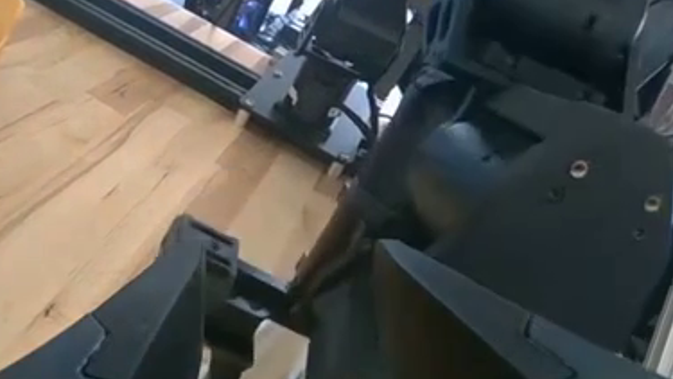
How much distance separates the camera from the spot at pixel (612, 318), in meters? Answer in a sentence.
The range from the camera to the spot at pixel (612, 318) is 0.184 m.

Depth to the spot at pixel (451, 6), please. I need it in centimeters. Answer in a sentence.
Relative to the camera, the spot at pixel (451, 6) sits at a depth of 22.9 cm.

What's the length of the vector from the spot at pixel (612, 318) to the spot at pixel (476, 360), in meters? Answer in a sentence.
The distance from the spot at pixel (612, 318) to the spot at pixel (476, 360) is 0.128 m.

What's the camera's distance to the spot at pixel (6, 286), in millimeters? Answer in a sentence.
The spot at pixel (6, 286) is at a depth of 307 mm.

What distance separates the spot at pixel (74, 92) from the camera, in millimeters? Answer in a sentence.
The spot at pixel (74, 92) lies at roughly 479 mm from the camera.

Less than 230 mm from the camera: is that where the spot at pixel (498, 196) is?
Yes

